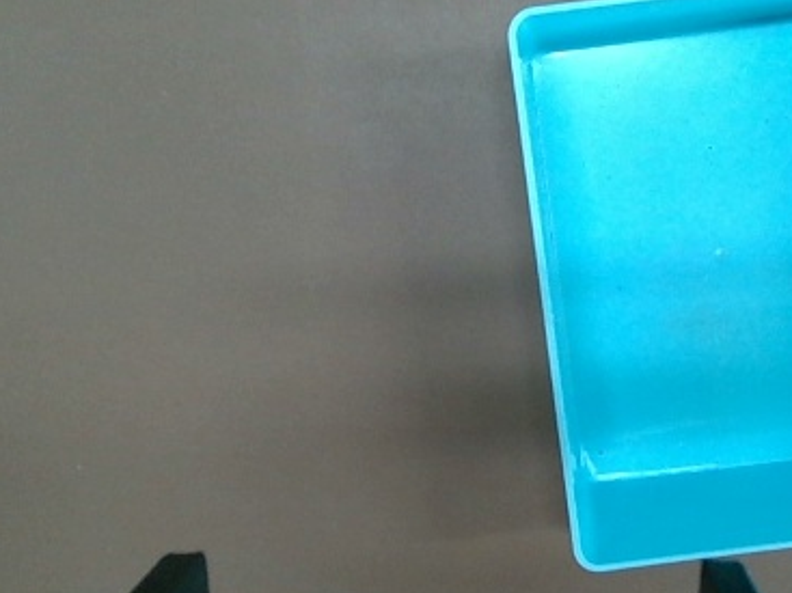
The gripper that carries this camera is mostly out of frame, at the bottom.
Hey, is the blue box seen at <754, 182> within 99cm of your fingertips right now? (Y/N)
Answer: Y
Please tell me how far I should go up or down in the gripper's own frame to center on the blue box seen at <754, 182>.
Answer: 7.7cm up
